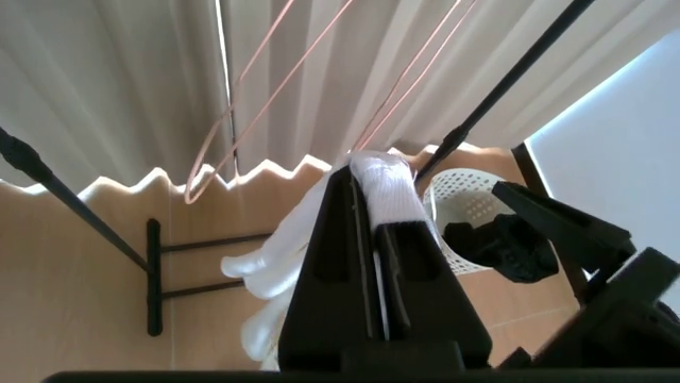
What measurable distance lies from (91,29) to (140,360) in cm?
96.3

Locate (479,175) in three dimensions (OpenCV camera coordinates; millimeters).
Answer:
(551, -62, 1329)

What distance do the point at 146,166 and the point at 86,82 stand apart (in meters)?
0.439

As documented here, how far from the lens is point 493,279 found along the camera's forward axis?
148.4 centimetres

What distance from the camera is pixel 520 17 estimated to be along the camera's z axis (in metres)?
0.942

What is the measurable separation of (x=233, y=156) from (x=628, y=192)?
58.74 inches

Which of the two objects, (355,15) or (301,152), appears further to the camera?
(301,152)

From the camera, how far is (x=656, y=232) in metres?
1.228

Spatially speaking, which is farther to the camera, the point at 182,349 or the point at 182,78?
the point at 182,349

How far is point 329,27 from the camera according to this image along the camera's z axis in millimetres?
879

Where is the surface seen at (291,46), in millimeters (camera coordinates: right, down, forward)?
(-116, -377, 900)

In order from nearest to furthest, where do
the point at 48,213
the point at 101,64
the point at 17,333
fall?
the point at 101,64
the point at 17,333
the point at 48,213

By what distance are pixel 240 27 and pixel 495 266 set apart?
1.044m

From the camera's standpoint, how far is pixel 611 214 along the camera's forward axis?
136.7 centimetres

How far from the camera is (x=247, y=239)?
1323mm

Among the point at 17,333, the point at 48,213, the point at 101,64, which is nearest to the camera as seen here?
the point at 101,64

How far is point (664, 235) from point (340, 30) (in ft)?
4.314

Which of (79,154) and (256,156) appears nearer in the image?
(79,154)

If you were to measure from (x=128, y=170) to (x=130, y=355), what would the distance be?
0.622m

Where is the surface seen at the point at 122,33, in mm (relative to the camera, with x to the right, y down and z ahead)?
(-466, -344, 751)

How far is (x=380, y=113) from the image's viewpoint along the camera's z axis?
1.265m

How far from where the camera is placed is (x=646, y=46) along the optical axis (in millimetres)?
1181

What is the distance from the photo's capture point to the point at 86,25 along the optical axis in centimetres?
72.3
